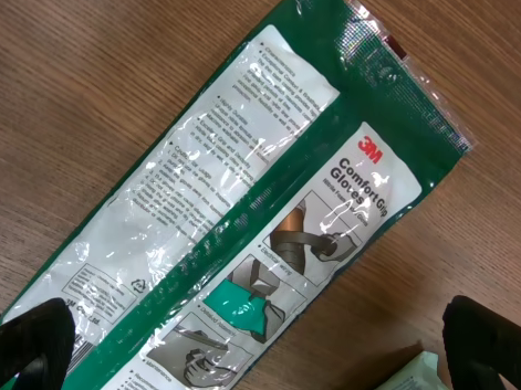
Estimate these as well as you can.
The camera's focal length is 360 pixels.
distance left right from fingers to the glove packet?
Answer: Left by 0.5 inches.
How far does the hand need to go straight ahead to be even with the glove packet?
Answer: About 3.9 inches.
